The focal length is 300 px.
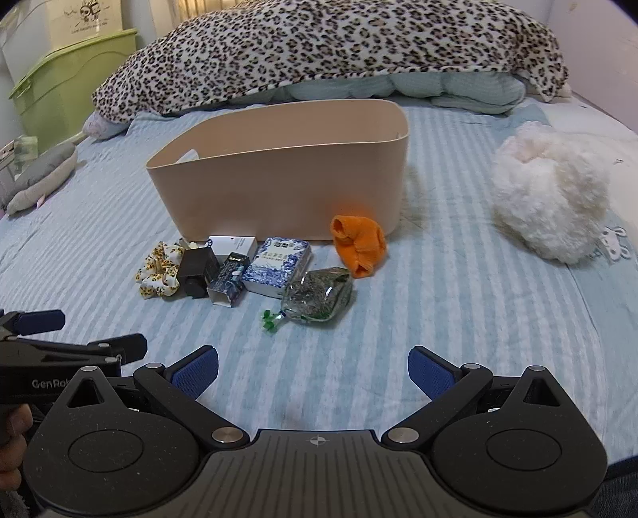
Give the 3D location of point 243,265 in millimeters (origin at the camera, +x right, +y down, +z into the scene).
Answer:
(-73, -14, 283)

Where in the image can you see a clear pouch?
(319, 296)

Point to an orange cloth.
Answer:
(359, 244)

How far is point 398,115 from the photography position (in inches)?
12.41

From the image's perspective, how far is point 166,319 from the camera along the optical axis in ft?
0.894

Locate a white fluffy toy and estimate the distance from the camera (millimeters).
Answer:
(551, 192), 243 millimeters

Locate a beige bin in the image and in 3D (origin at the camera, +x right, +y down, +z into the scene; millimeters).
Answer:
[287, 174], at (-28, -94, 256)

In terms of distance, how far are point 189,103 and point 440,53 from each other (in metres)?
0.735

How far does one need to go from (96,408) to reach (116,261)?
1.203 ft

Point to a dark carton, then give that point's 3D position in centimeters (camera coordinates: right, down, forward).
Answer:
(226,280), at (-8.6, 0.1, 26.9)

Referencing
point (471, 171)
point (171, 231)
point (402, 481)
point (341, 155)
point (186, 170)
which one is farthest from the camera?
point (471, 171)

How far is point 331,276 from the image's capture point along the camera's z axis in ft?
0.831

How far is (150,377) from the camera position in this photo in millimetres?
78

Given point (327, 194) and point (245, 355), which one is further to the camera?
point (327, 194)

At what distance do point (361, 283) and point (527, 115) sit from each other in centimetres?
68.0

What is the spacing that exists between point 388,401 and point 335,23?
0.798 metres

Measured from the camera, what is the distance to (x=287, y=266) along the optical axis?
277 mm

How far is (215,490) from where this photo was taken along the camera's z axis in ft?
0.132

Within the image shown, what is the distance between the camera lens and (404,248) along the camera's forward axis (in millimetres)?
308

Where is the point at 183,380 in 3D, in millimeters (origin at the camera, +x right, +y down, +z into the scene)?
(-49, 37, 96)

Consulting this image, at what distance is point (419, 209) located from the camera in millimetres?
350

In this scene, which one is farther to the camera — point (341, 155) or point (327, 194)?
point (327, 194)

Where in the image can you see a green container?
[68,79]
